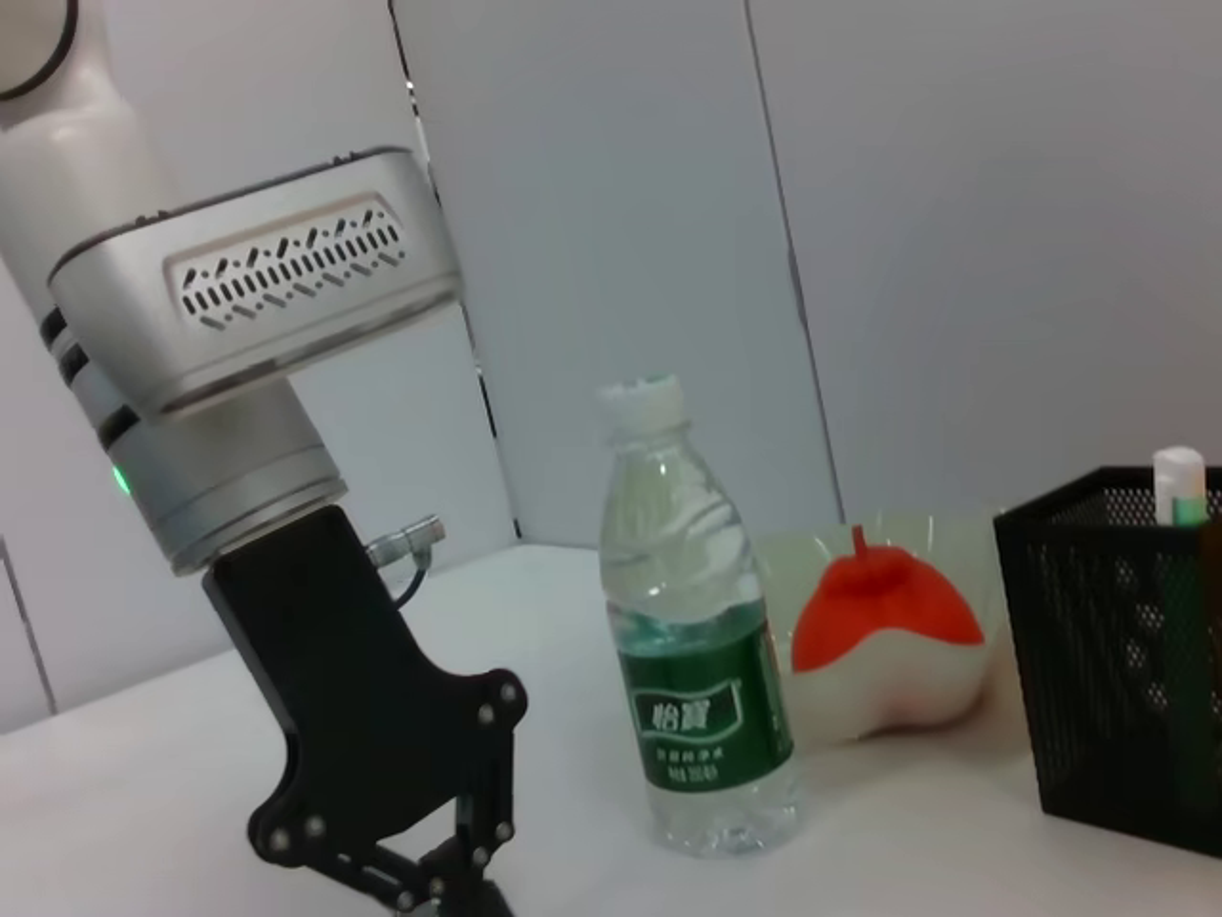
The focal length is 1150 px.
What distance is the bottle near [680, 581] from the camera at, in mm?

417 mm

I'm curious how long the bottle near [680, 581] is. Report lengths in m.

0.177 m

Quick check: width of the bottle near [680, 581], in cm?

5.7 cm

